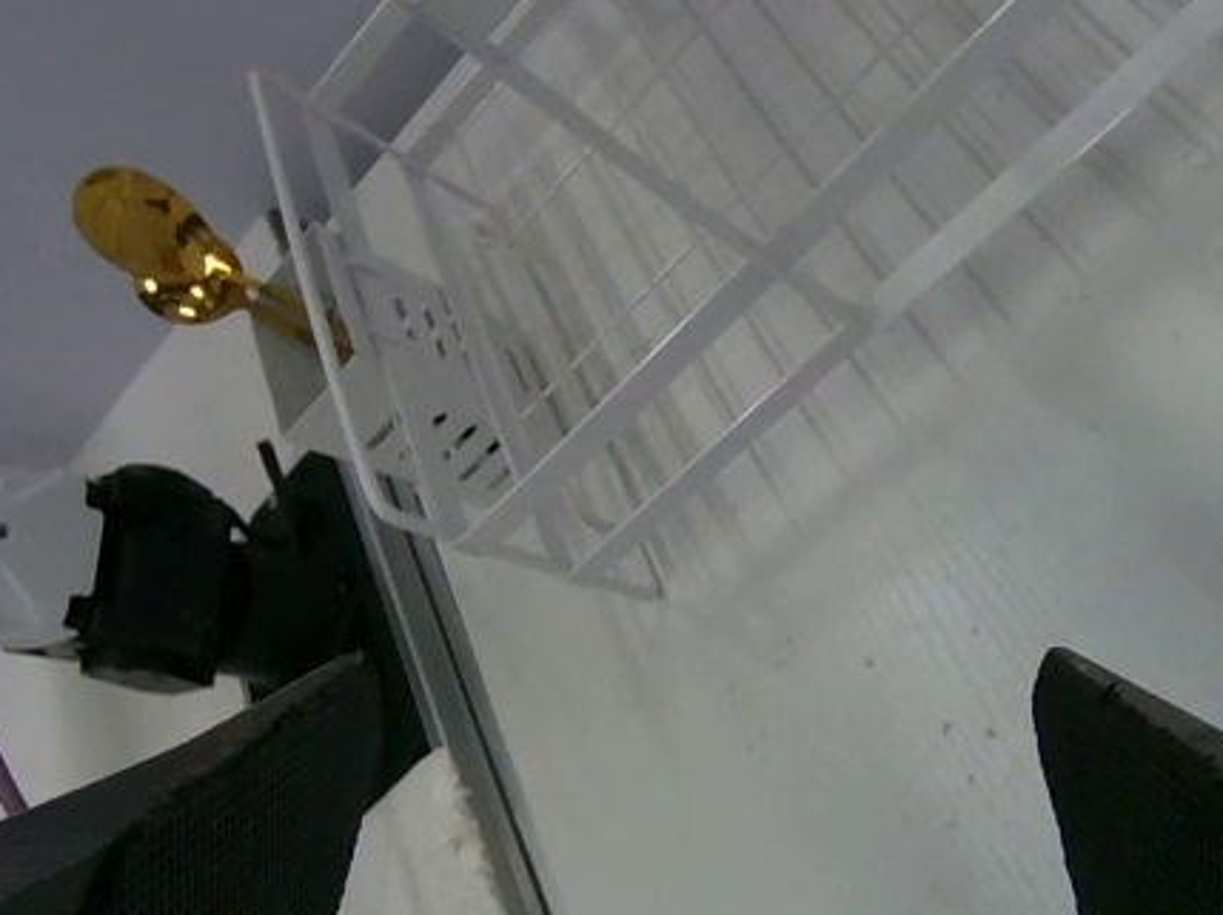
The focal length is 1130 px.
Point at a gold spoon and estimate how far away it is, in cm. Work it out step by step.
Pixel: (155, 240)
Edges: (153, 312), (219, 237)
Apparent span = √((219 − 153)² + (312 − 237)²) = 100 px
Real span ≈ 4.0 cm
Distance = focal length × real span ÷ apparent span = 1130 × 4.0 ÷ 100 = 45.2 cm
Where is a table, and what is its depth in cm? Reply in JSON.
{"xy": [982, 753], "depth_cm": 35.4}
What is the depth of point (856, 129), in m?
0.445
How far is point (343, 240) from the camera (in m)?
0.457
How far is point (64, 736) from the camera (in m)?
0.699
